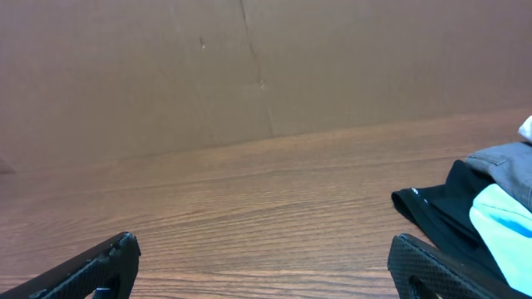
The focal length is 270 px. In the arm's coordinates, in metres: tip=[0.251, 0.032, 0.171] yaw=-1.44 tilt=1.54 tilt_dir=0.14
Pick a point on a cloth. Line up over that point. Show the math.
Cloth: at (501, 218)
Where the gripper would land: below the picture
Gap right in the picture ≈ 0.212 m
Gap up in the picture ≈ 0.144 m
Picture right, in the arm's axes = (cos(yaw), sin(yaw)) = (cos(-1.44), sin(-1.44)) = (0.130, -0.991)
Picture up, in the arm's axes = (-sin(yaw), cos(yaw)) = (0.991, 0.130)
Move = gap right × picture right + gap up × picture up = 0.212 × (0.130, -0.991) + 0.144 × (0.991, 0.130) = (0.170, -0.191) m
New position = tip + move = (0.251, 0.032) + (0.170, -0.191) = (0.421, -0.159) m
Distance to move = √(0.170² + (-0.191)²) = 0.256 m
Lined up already (within 0.02 m)? 0.256 ≥ 0.02, so no
